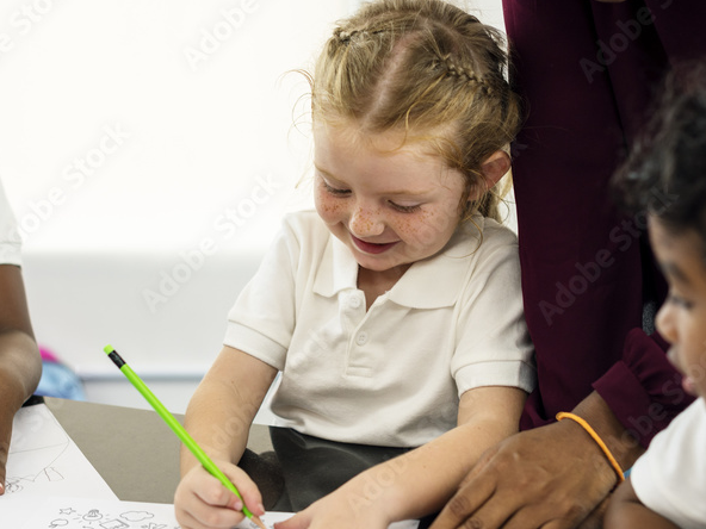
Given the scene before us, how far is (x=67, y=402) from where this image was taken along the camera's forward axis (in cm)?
132

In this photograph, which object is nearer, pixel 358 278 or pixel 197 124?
pixel 358 278

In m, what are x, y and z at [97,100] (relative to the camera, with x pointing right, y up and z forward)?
(-0.66, 0.42, 2.65)

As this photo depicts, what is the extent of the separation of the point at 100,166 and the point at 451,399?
1696mm

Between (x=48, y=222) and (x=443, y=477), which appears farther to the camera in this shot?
(x=48, y=222)

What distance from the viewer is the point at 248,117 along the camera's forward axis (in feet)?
8.72

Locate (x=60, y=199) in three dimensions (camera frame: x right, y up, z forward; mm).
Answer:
(-775, 172, 2715)

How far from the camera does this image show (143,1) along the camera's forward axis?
2597mm

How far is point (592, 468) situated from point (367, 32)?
0.56m

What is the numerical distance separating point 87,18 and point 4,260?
1.26 metres

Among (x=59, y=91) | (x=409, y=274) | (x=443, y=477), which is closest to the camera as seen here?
(x=443, y=477)

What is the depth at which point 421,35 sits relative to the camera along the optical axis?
1.20m

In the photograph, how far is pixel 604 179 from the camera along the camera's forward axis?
116 cm

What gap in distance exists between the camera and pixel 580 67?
3.78 ft

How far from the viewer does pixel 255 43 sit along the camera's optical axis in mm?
2620

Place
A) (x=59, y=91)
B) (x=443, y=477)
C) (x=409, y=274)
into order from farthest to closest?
(x=59, y=91) → (x=409, y=274) → (x=443, y=477)

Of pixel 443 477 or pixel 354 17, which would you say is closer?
pixel 443 477

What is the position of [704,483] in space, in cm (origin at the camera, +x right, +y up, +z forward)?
(28, -18, 85)

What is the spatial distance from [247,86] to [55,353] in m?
0.90

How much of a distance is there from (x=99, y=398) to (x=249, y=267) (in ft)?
1.87

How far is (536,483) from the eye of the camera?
0.97m

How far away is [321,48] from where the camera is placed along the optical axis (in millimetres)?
1280

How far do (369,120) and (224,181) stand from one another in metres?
1.60
